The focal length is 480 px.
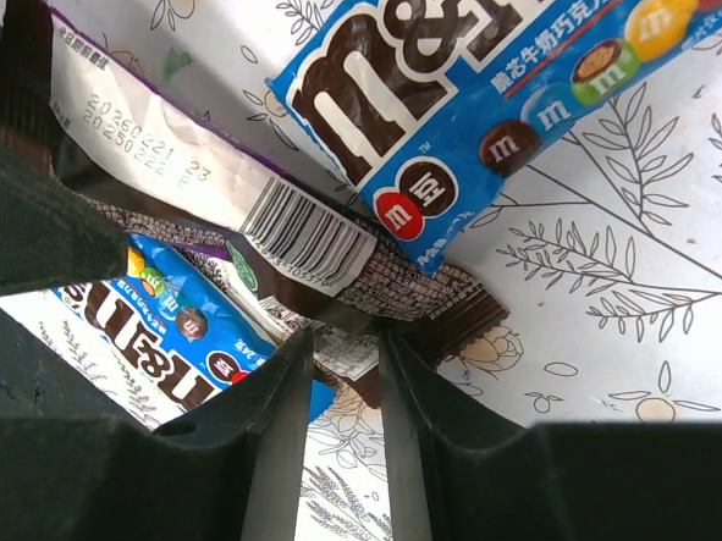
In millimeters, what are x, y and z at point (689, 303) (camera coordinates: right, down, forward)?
(77, 8, 114)

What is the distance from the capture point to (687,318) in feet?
0.378

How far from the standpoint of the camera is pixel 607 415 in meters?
0.133

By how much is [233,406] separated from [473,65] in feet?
0.248

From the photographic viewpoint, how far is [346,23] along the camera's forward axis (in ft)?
0.315

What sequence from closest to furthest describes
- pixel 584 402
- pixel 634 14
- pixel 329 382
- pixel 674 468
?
pixel 674 468 < pixel 634 14 < pixel 584 402 < pixel 329 382

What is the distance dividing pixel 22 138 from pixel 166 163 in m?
0.042

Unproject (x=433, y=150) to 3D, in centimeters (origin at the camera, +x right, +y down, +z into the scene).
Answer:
(1.5, -2.4, 9.8)

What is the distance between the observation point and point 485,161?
9.6cm

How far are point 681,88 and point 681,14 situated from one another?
26mm

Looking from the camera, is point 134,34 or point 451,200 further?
point 134,34

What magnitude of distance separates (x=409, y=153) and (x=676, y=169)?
58 millimetres

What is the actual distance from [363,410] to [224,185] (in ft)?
0.318

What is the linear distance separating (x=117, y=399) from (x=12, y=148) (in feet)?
0.494

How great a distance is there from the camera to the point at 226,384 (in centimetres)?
17.0

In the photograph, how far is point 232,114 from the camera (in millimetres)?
141

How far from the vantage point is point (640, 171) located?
0.107 metres

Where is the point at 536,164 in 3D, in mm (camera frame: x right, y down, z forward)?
(42, -25, 115)

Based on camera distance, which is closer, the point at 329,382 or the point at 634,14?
the point at 634,14

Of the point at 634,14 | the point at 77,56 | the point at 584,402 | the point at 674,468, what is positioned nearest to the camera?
the point at 674,468

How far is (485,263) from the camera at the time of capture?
12.9 centimetres

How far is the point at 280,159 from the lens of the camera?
0.462ft

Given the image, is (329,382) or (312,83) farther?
(329,382)
